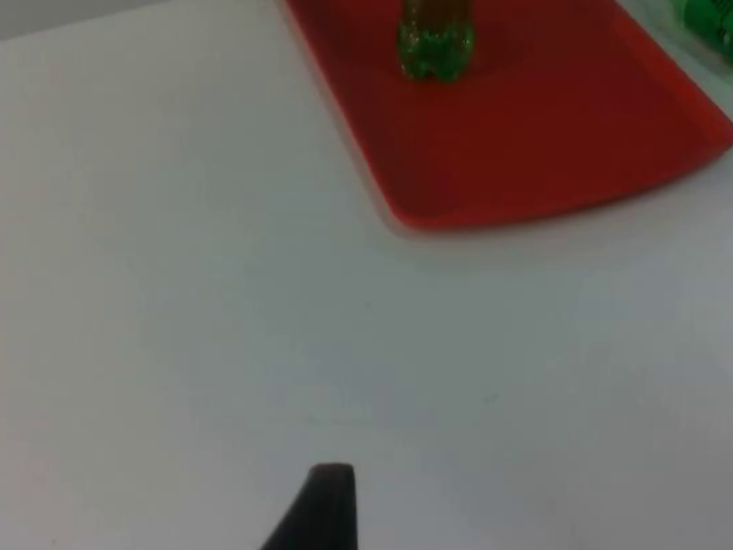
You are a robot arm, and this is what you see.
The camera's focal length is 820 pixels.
Is the spot at pixel (616, 382) nearer the camera than the tray at (547, 128), or is it the reverse?
The spot at pixel (616, 382)
how far away is the spot at pixel (116, 89) from the tray at (547, 128)
Round it. Spell it out.
Thirty-three centimetres
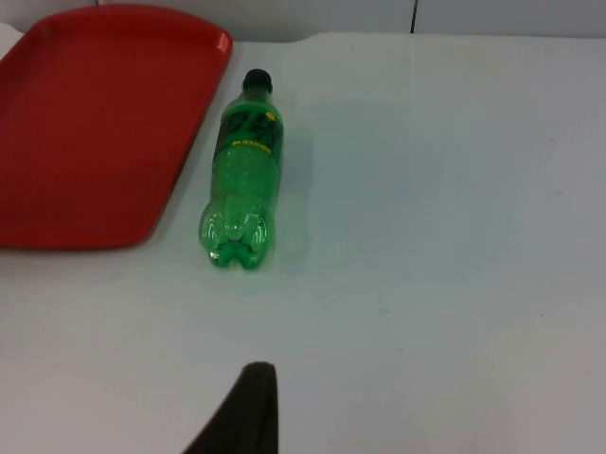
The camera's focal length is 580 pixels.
Is the tray at (86, 124) nearer the camera than the spot at pixel (594, 276), or is it the reverse?
The spot at pixel (594, 276)
how far away is the spot at pixel (383, 410) from the tray at (86, 124)
Round it. Spell it out.
Forty-three centimetres
